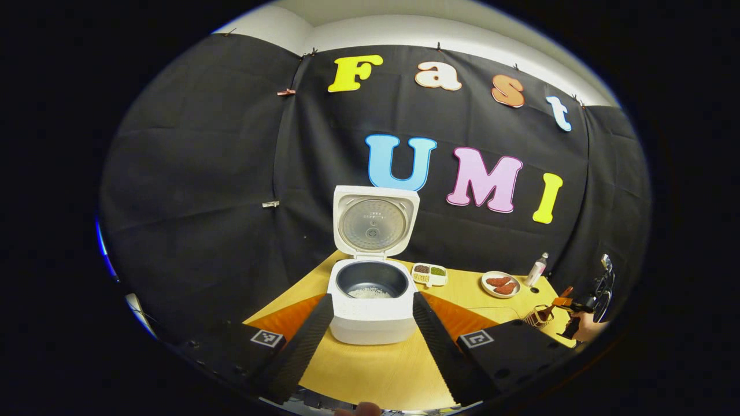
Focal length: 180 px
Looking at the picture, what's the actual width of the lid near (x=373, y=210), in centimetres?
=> 22.9
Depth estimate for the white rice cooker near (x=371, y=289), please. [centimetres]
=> 56.0
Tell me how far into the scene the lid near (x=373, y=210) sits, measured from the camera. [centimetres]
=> 50.5
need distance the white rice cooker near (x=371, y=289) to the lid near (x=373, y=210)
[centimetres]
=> 30.2
